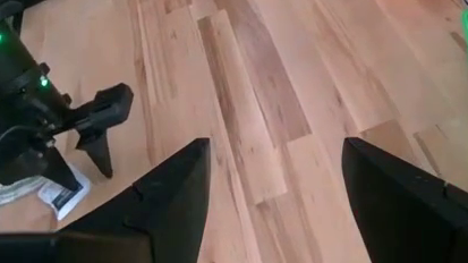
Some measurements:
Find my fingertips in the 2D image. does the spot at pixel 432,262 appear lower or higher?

lower

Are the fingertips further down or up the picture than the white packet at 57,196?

up

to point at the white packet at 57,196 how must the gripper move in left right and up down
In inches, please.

left 9.4, down 8.7

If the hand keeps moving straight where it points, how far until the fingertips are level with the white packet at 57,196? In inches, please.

10.5

